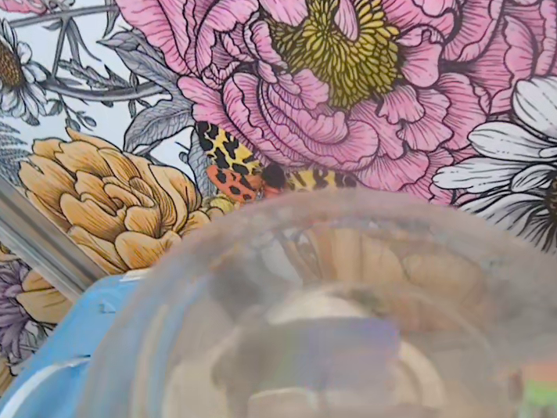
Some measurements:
<question>Compared with the surface at x=450, y=144, is the surface at x=164, y=215 closer to the camera? Return a boolean.</question>
<answer>false</answer>
<question>Which lies at a shorter distance from the camera: the surface at x=432, y=41 or the surface at x=425, y=192?</question>
<answer>The surface at x=432, y=41, it seems.</answer>
<question>How far into the scene is the surface at x=87, y=266, counting from the camera (mm)?</question>
<answer>712 mm.</answer>
<question>How far from the camera would you say the surface at x=185, y=176 is (mm)?</question>
<answer>Somewhere near 538 mm.</answer>
<question>Say whether the surface at x=434, y=120 is located less than 300 mm from the camera that shot this. Return a boolean.</question>
<answer>false</answer>
<question>How far is it from the surface at x=164, y=215 over to the surface at x=450, y=144 (mm)?</question>
<answer>Somewhere around 327 mm.</answer>
<question>how far apart the surface at x=425, y=192 and the surface at x=434, y=120
Answer in mm.</question>
<answer>Straight line: 68 mm.</answer>
